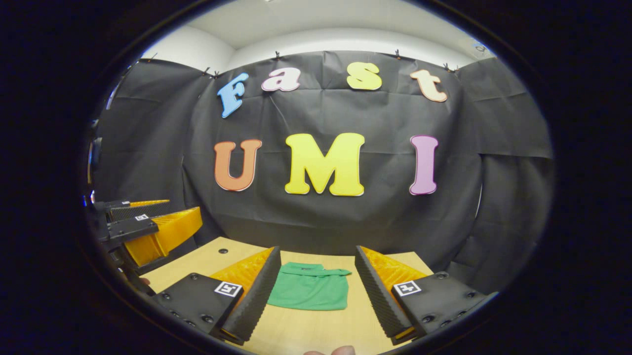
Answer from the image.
depth of the shirt at pixel (308, 292) = 42.6 cm
camera-to-table at pixel (198, 261) distance = 47.5 cm
depth reading for the black cloth wall at pixel (316, 217) = 69.0 cm
